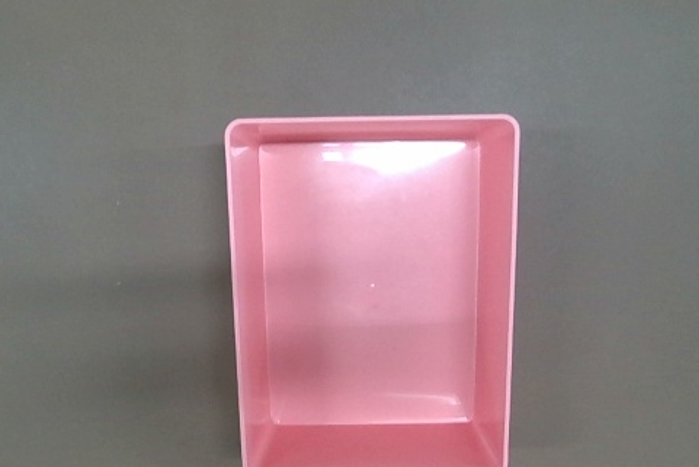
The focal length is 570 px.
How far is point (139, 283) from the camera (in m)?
0.583
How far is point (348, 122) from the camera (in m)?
0.469
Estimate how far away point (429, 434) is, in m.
0.589
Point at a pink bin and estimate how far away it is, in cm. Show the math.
Position in the image: (239, 297)
Edge pixels: (233, 299), (513, 296)
Span in pixels = √((513 − 233)² + (299 − 296)²) = 280 px
Physical span ≈ 24.3 cm
Distance = focal length × physical span ÷ span in pixels = 570 × 24.3 ÷ 280 = 49.5 cm
